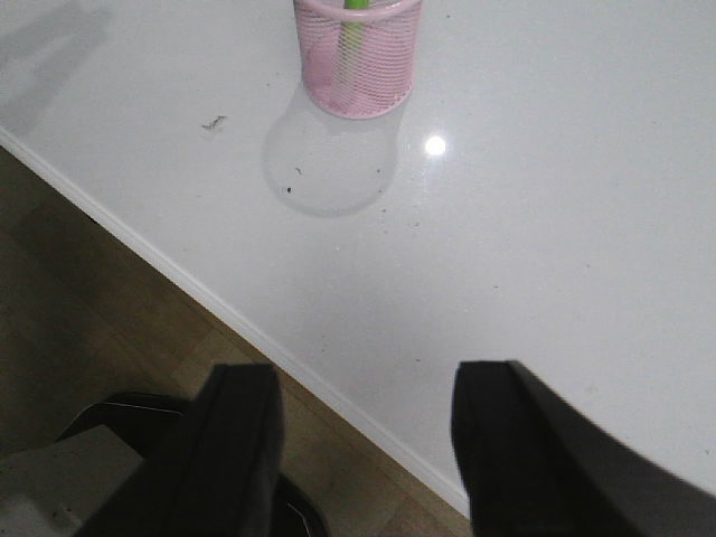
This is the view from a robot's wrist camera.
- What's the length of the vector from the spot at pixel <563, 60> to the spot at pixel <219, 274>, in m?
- around 0.290m
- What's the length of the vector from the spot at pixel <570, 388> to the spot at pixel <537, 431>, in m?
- around 0.255m
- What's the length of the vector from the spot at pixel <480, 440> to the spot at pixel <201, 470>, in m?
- around 0.045m
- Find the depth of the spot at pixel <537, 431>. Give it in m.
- around 0.091m
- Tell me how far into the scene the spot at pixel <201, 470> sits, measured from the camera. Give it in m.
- around 0.081m
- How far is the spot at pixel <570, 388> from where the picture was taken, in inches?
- around 12.7in
